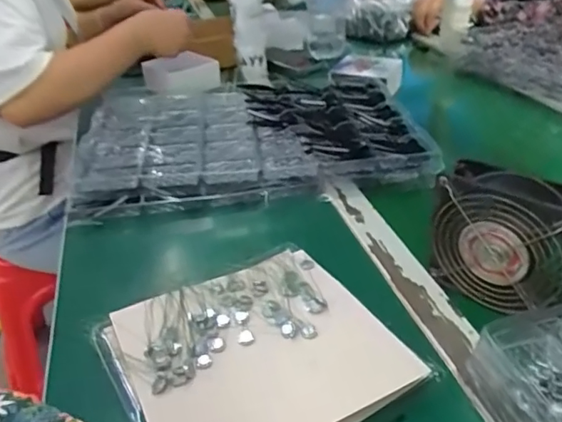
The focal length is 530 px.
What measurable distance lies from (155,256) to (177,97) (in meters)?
0.359

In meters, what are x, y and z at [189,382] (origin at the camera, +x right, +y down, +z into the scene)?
(-0.068, 0.127, 0.391)

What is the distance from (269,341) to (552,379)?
198mm

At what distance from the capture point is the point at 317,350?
39.9cm

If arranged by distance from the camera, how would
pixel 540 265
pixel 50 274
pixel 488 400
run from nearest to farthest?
pixel 488 400
pixel 540 265
pixel 50 274

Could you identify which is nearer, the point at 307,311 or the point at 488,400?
the point at 488,400

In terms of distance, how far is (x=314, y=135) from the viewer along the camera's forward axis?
693 mm

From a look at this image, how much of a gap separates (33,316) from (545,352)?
1.085 meters

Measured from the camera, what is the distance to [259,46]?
1.045 m

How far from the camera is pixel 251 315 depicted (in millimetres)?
437

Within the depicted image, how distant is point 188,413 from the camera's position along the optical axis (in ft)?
1.198

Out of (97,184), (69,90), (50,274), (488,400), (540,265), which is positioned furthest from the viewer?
(50,274)

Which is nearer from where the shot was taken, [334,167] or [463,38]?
[334,167]

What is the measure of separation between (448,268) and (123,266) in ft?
1.180

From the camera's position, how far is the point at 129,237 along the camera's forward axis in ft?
1.961

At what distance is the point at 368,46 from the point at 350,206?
0.835m

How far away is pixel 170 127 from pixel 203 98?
0.357ft

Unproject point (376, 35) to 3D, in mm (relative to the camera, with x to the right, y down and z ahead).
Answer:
(238, -435, 1316)

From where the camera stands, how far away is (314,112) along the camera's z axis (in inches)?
30.83

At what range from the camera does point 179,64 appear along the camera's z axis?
3.305ft

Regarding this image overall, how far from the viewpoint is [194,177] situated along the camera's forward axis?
621 millimetres

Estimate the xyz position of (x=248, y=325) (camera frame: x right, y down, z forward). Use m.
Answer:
(-0.026, 0.092, 0.427)

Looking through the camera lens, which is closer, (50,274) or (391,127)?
(391,127)
